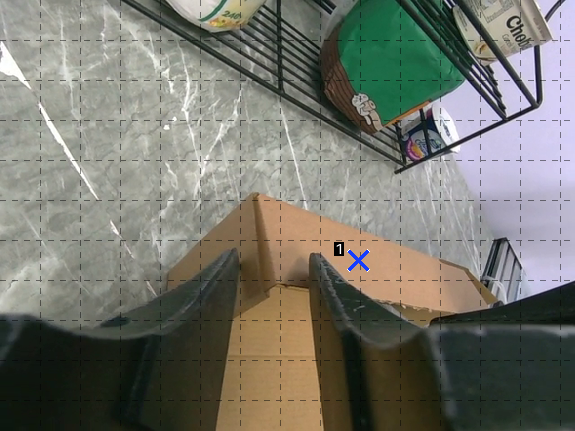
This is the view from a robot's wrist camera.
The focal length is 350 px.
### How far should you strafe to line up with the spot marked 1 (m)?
0.044 right

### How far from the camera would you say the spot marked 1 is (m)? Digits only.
0.187

